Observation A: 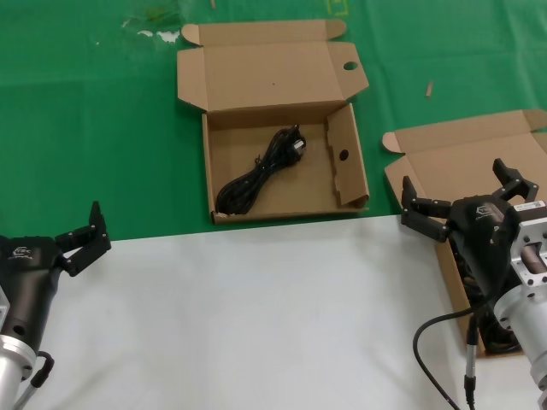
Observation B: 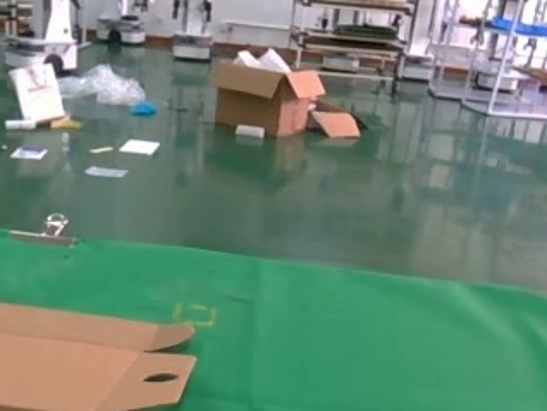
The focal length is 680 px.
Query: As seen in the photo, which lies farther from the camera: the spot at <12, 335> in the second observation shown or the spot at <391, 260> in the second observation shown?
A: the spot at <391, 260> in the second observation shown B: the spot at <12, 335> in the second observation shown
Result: A
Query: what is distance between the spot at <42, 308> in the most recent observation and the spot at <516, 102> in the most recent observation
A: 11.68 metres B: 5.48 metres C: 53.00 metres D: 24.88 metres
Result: B
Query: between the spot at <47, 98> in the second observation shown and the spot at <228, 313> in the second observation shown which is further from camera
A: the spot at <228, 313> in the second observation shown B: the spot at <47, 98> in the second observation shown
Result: B
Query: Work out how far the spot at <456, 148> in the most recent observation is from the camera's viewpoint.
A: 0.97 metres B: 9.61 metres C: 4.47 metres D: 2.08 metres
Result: C
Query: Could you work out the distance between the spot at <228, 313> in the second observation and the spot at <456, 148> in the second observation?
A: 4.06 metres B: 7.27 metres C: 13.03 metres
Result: A
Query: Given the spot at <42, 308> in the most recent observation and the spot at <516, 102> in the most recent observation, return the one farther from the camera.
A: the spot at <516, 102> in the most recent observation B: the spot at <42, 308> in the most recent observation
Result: A
